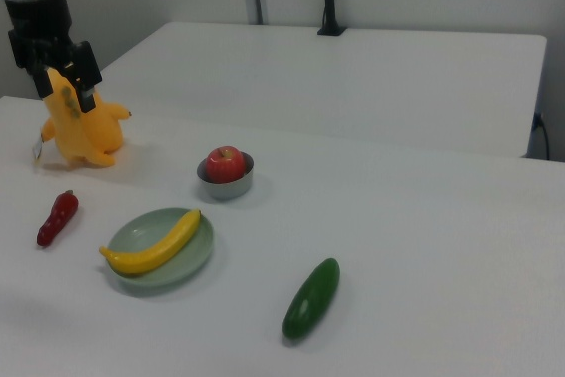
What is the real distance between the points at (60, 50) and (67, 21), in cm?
3.9
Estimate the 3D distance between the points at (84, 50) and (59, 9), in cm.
6.0
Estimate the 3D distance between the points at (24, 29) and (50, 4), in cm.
4.8
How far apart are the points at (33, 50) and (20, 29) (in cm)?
4.6
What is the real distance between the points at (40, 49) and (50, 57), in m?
0.031
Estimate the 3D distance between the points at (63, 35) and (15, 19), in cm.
6.1
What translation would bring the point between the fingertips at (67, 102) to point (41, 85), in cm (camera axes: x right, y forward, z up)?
-4.0, 0.7, 2.6
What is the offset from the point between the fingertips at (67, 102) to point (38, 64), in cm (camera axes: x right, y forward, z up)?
-3.4, -2.3, 5.2
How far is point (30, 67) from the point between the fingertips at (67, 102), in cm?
7.1
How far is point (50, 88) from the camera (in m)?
0.906
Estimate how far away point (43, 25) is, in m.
0.779
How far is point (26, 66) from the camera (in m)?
0.884
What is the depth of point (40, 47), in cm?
82.8
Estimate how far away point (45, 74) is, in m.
0.892
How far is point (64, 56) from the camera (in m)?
0.810
